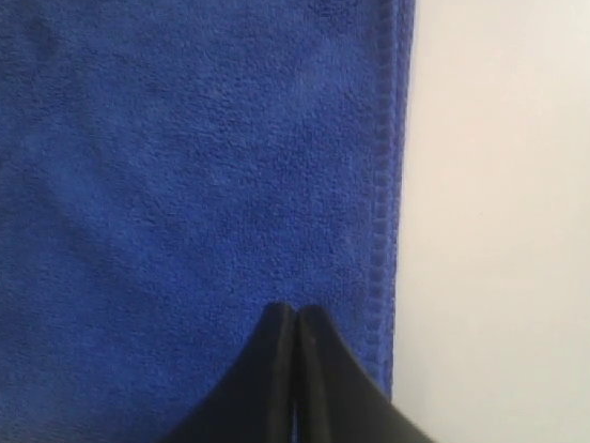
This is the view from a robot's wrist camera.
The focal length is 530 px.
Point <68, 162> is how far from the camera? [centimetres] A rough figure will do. 18
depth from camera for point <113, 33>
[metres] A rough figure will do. 0.18
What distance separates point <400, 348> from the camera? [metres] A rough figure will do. 0.17
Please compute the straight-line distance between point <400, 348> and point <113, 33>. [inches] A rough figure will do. 6
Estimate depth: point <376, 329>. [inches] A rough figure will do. 7
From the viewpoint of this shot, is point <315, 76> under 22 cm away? yep
